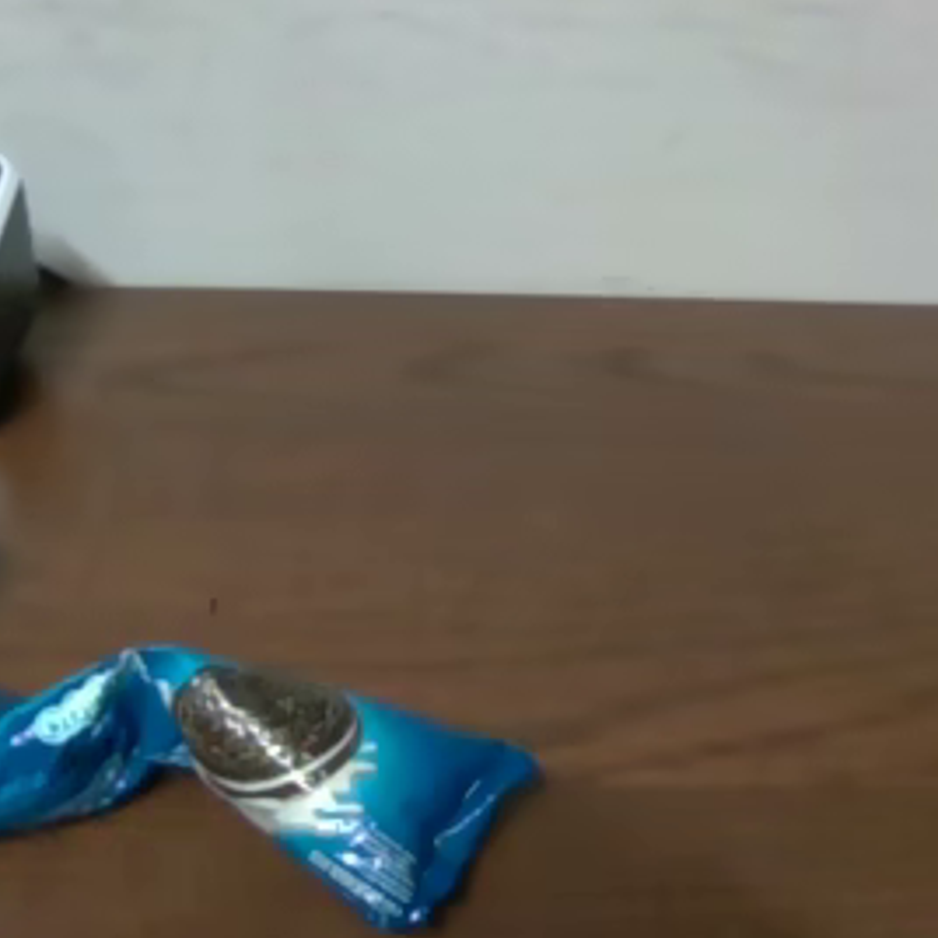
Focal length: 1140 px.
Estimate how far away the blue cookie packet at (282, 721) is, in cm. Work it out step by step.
True size ≈ 8.9 cm
Edges: (178, 649), (474, 855)
Size in pixels = sqrt((474 - 178)^2 + (855 - 649)^2) = 361 px
Depth = focal length * true size / size in pixels = 1140 * 8.9 / 361 = 28.1 cm
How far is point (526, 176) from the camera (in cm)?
56.8
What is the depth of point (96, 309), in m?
0.567
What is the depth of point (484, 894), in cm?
28.1
